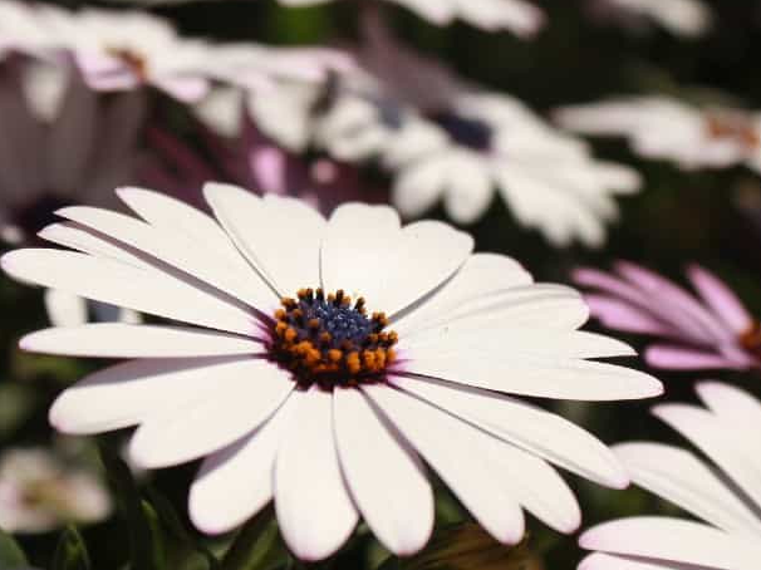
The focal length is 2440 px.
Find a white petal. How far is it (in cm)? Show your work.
Location: (129, 288)
Opposite edges: (6, 255), (259, 322)
Size in the image = √((259 − 6)² + (322 − 255)²) = 262 px
Physical size ≈ 2.7 cm
Distance = focal length × physical size / size in the image = 2440 × 2.7 / 262 = 25.1 cm
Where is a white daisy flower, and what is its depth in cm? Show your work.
Location: (328, 364)
Opposite edges: (3, 265), (658, 392)
Size in the image = √((658 − 3)² + (392 − 265)²) = 667 px
Physical size ≈ 7.0 cm
Distance = focal length × physical size / size in the image = 2440 × 7.0 / 667 = 25.6 cm
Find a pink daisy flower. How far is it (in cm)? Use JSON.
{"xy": [752, 339], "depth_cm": 32.6}
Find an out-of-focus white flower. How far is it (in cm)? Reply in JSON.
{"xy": [745, 141], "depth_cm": 41.9}
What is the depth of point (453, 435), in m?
0.248
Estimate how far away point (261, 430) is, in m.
0.245
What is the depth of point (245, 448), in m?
0.241
